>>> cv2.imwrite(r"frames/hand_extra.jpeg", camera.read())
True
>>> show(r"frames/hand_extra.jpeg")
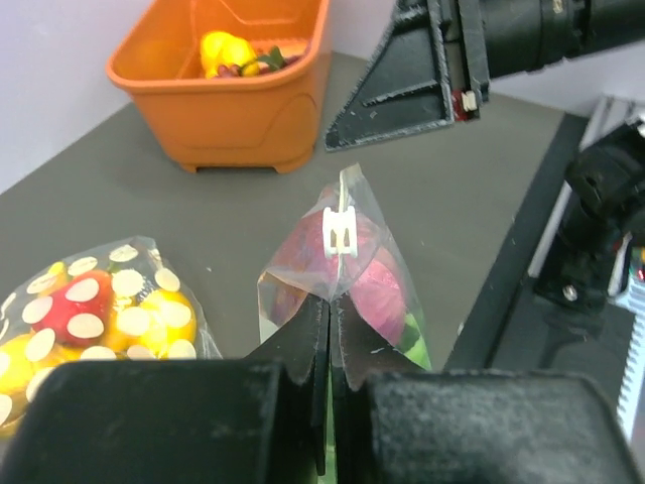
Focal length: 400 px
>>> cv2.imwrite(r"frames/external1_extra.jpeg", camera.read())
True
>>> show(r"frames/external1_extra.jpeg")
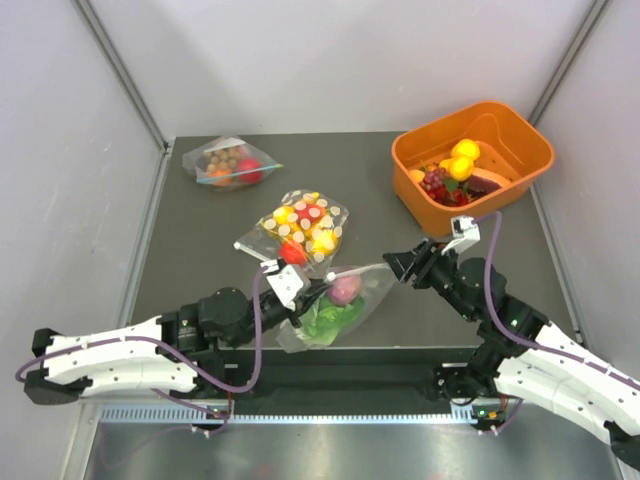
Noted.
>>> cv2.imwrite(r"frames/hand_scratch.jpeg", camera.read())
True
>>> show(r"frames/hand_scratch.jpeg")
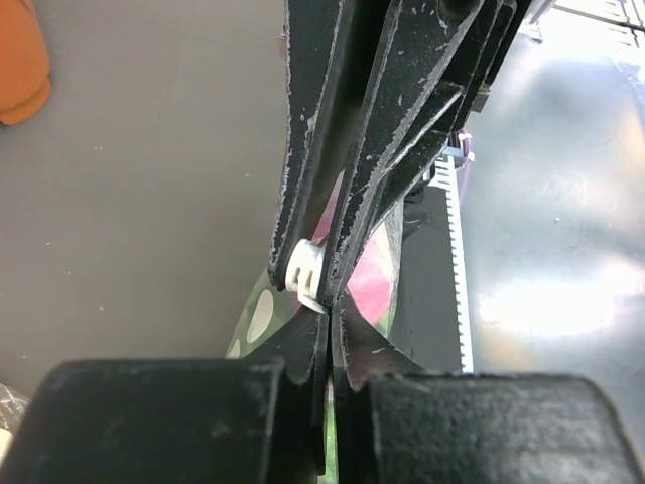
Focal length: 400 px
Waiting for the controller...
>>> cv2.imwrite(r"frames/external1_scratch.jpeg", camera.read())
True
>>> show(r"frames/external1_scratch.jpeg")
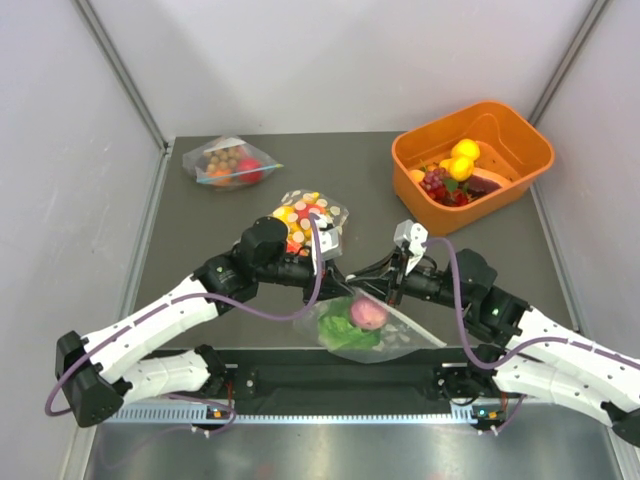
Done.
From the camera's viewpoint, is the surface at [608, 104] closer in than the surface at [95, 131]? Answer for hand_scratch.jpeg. No
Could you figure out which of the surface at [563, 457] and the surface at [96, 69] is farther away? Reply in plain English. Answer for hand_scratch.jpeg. The surface at [96, 69] lies farther out.
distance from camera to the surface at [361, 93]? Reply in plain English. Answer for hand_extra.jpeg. 23.4 cm, roughly.
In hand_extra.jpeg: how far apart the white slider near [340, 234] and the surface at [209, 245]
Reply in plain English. Looks like 43.2 cm.
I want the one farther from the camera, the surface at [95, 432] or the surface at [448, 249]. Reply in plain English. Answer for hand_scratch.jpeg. Probably the surface at [448, 249].
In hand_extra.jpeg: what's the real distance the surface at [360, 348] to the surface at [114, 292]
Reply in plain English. approx 37.7 cm
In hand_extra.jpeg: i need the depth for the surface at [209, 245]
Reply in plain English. 52.7 cm.
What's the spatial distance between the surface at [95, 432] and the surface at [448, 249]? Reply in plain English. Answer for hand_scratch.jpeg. I'd say 44.3 cm.
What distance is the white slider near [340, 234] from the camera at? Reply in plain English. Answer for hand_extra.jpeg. That's 12.7 cm.
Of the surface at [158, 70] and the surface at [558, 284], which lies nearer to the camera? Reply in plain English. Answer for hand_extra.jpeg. The surface at [558, 284] is closest.
